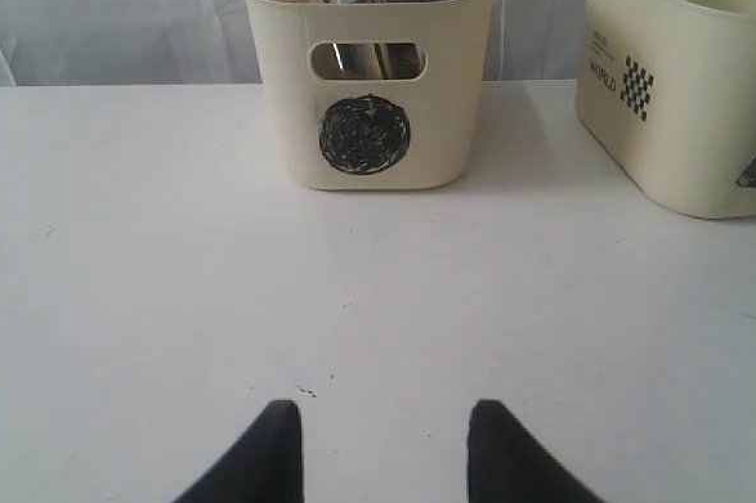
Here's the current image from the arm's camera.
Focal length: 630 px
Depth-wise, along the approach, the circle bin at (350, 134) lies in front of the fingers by 36.5 cm.
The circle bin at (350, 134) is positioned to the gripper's left.
